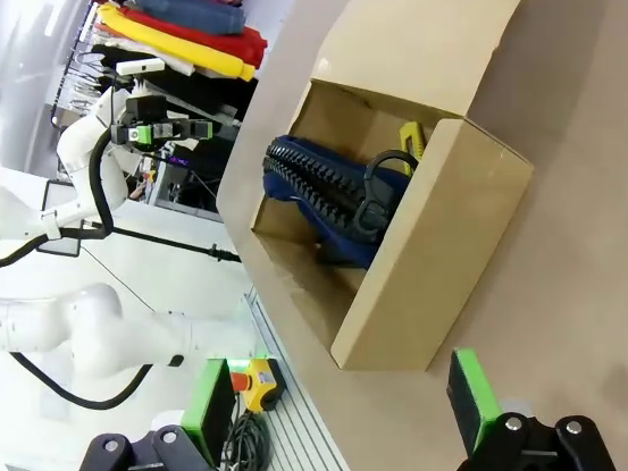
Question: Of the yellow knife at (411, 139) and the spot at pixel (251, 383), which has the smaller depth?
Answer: The yellow knife at (411, 139).

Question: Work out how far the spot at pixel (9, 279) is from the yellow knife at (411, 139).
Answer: 196.8 centimetres.

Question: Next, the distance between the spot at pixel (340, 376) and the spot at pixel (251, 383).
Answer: 39.7 centimetres.

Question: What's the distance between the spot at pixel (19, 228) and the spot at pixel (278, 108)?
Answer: 52.2 centimetres.

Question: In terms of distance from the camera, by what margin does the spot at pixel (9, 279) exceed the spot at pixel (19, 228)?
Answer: 96.1 centimetres.

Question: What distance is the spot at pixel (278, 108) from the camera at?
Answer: 71.4 centimetres.

